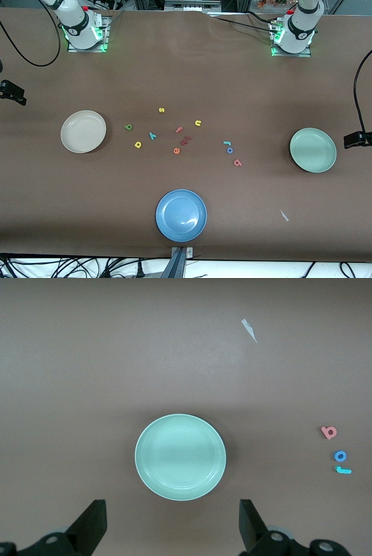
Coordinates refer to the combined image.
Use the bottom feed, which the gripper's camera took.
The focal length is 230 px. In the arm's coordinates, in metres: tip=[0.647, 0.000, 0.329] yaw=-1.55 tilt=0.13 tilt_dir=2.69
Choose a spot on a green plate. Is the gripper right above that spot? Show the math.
Green plate: pixel (180, 457)
Going straight down, the gripper lands at: (191, 417)
Error right in the picture ≈ -0.026 m
Error up in the picture ≈ -0.092 m
Picture right, in the arm's axes = (cos(yaw), sin(yaw)) = (cos(-1.55), sin(-1.55)) = (0.021, -1.000)
Picture up, in the arm's axes = (-sin(yaw), cos(yaw)) = (1.000, 0.021)
Move = error right × picture right + error up × picture up = -0.026 × (0.021, -1.000) + (-0.092) × (1.000, 0.021) = (-0.093, 0.024) m
Goal = tip + move = (0.647, 0.000) + (-0.093, 0.024) = (0.554, 0.024) m
Distance to move = √((-0.093)² + 0.024²) = 0.096 m
Lined up (within 0.02 m)? 0.096 ≥ 0.02, so no
